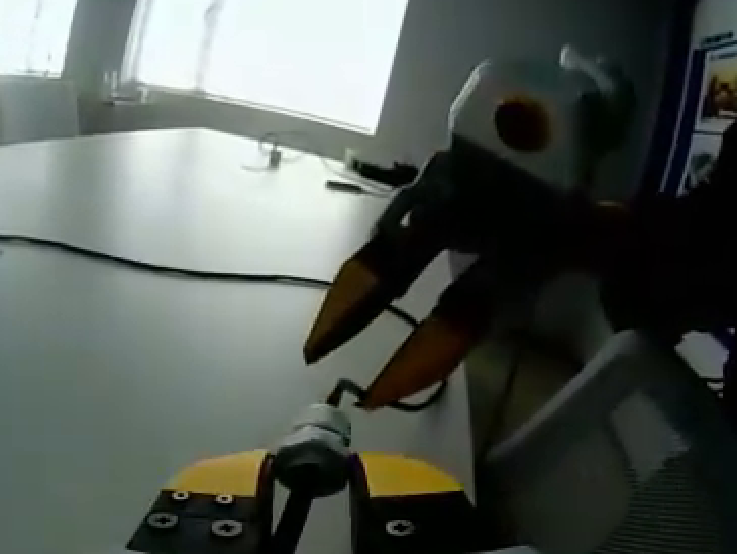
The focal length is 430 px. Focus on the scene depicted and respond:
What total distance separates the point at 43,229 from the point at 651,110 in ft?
8.829

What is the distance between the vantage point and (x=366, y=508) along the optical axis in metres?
0.085

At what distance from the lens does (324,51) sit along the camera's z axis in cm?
221.9

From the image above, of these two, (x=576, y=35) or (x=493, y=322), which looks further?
(x=576, y=35)

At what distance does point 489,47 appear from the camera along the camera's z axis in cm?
201.0

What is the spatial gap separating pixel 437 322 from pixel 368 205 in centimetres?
102.6

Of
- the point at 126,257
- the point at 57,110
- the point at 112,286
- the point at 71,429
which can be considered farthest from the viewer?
the point at 57,110

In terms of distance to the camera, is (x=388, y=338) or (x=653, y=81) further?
(x=653, y=81)

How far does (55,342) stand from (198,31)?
268.3cm

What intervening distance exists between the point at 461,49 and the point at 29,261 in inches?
88.24

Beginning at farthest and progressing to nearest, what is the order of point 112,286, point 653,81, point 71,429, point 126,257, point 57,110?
point 653,81 > point 57,110 > point 126,257 > point 112,286 > point 71,429

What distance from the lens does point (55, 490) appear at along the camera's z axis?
0.182 meters

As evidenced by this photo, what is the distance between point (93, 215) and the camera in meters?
0.575

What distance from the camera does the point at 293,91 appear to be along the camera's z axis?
2329 mm

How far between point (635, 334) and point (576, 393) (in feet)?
0.213

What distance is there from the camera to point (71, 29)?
2287mm

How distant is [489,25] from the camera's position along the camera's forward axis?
196.8 centimetres

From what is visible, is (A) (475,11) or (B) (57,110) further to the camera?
(A) (475,11)

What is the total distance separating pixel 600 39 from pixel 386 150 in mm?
1432

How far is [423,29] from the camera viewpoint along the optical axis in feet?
6.710

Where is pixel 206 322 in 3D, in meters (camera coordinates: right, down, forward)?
(-0.165, 0.048, 0.417)

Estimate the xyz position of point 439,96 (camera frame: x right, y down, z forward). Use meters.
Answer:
(0.404, -0.966, 2.151)

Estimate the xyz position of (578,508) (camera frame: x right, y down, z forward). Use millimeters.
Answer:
(156, 165, 249)
